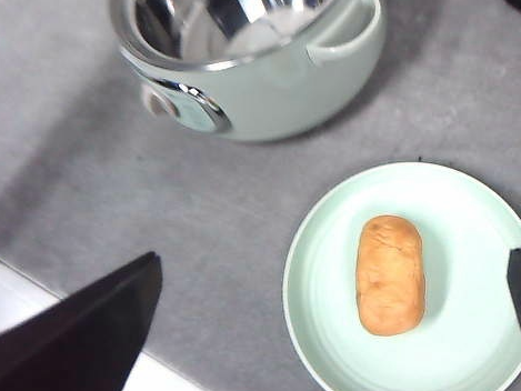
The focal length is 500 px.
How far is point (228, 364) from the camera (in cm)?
41.5
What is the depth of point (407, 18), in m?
0.544
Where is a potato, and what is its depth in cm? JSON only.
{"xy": [388, 272], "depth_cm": 36.9}
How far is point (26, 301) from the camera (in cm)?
49.0
